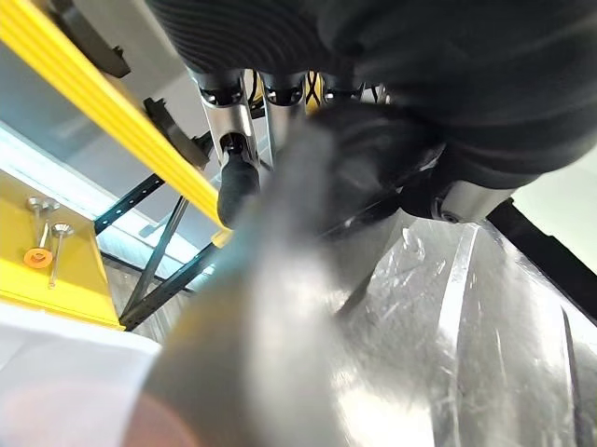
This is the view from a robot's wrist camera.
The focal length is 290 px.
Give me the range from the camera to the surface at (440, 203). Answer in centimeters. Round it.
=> 10 centimeters.
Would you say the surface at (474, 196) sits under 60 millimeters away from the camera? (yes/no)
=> No.
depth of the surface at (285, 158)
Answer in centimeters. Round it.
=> 9 centimeters.
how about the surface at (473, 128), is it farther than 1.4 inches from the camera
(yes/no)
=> Yes.
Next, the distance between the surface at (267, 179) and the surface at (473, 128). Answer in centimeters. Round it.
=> 6 centimeters.
